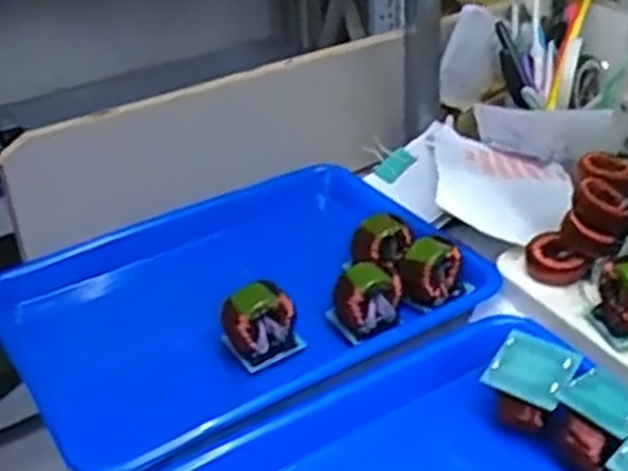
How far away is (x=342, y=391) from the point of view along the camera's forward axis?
52.3cm

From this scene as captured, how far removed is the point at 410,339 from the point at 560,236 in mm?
147

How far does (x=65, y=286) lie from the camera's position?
67.9cm

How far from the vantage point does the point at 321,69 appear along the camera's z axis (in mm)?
750

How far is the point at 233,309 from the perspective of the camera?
1.898ft

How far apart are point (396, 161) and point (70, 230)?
30.7cm

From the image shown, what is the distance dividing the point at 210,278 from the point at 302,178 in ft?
0.41

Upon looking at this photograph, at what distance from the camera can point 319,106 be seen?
2.548ft

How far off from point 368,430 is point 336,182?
0.31 metres

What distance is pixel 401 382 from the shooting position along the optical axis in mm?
542

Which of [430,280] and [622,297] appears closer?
[622,297]

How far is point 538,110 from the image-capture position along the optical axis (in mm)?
738

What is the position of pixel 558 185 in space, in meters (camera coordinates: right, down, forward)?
(0.202, -0.041, 0.678)

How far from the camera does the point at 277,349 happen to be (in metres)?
0.59

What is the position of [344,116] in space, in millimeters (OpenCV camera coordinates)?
(30, -115, 802)

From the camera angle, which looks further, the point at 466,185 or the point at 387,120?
the point at 387,120

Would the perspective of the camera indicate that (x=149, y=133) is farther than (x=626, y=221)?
Yes

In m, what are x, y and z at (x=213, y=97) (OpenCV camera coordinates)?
(-0.084, -0.115, 0.696)

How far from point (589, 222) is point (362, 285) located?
17.2cm

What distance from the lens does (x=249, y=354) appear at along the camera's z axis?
0.58 metres

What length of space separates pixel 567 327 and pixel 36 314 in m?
0.41

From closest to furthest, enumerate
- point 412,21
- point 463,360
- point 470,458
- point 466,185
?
1. point 470,458
2. point 463,360
3. point 466,185
4. point 412,21

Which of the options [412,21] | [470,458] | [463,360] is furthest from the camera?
[412,21]
